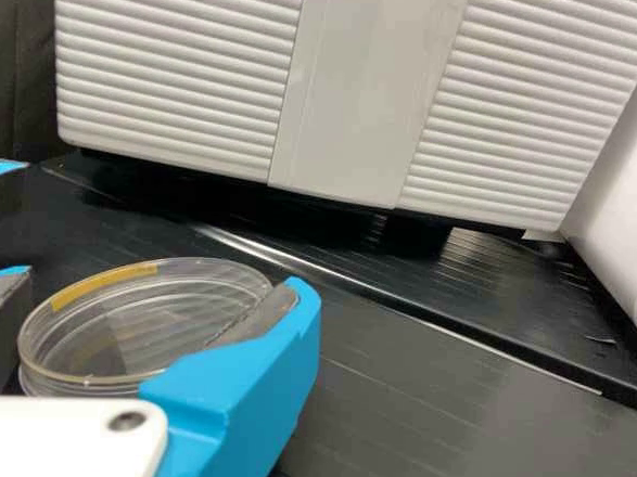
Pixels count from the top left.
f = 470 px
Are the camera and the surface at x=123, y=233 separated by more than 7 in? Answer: yes
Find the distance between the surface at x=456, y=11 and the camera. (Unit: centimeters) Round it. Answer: The z-distance from the camera to the surface at x=456, y=11 is 23 cm.
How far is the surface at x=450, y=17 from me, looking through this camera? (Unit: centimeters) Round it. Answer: In camera coordinates, the surface at x=450, y=17 has a depth of 23 cm.
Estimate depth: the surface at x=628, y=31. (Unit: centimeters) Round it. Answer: The camera sees the surface at x=628, y=31 at a depth of 24 cm.
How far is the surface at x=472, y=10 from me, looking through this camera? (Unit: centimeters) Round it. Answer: The surface at x=472, y=10 appears at a camera distance of 23 cm.
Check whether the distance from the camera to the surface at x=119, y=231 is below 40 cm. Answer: yes
